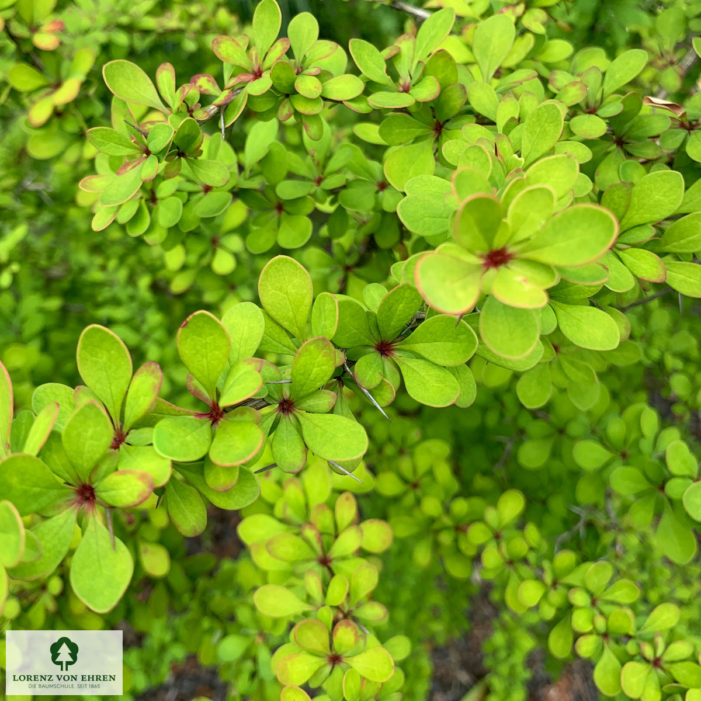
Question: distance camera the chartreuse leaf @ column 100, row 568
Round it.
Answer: It's roughly 0.13 m from the lens.

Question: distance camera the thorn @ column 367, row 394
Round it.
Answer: It's roughly 0.15 m from the lens.

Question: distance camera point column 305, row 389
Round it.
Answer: It's roughly 0.14 m from the lens.

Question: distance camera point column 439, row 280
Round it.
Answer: It's roughly 0.12 m from the lens.

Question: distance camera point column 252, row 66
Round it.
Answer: It's roughly 0.19 m from the lens.

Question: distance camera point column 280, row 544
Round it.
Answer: It's roughly 0.22 m from the lens.

